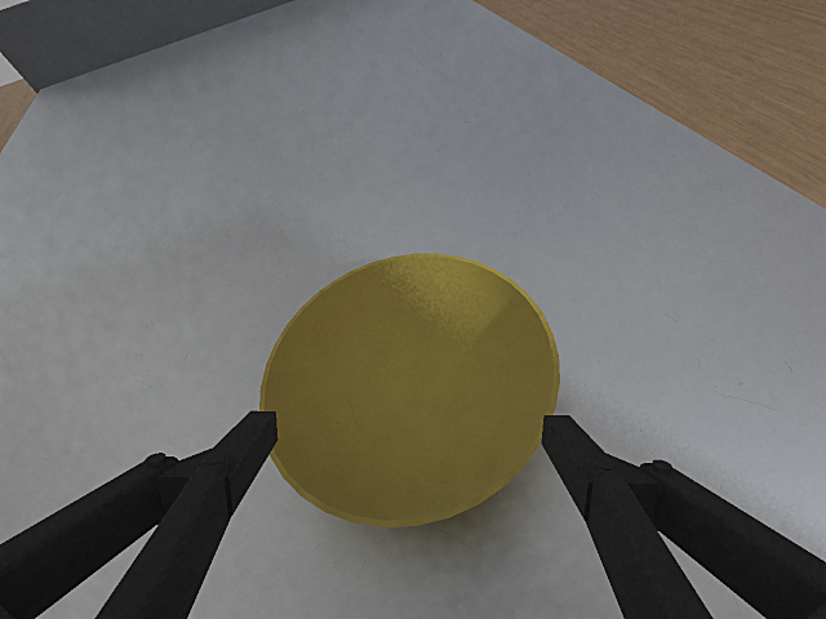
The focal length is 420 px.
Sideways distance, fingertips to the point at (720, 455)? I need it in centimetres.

right 16.5

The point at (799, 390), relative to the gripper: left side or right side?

right

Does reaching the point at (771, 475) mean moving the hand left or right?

right

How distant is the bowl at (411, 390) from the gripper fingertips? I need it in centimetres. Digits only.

13.6

